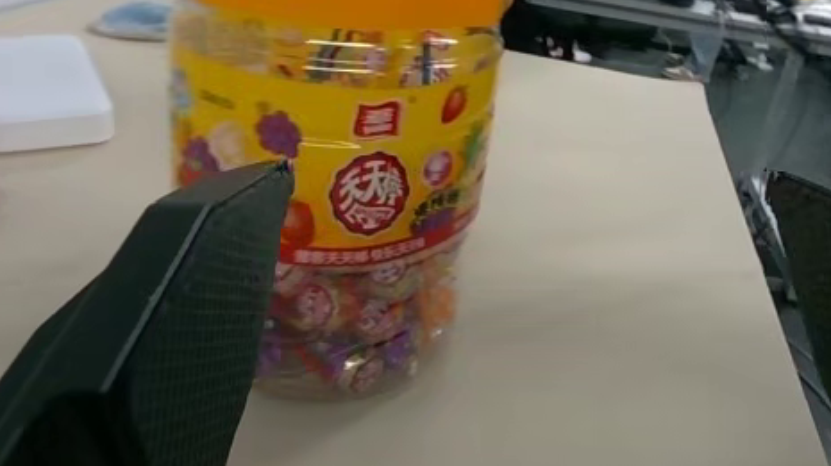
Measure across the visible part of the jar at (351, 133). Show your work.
Actual size: about 13.0 cm
Edges: (172, 143), (492, 126)
Apparent size = sqrt((492 - 172)^2 + (143 - 126)^2) = 320 px
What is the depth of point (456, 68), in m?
0.264
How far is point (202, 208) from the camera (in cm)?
7.5
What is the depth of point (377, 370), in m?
0.309
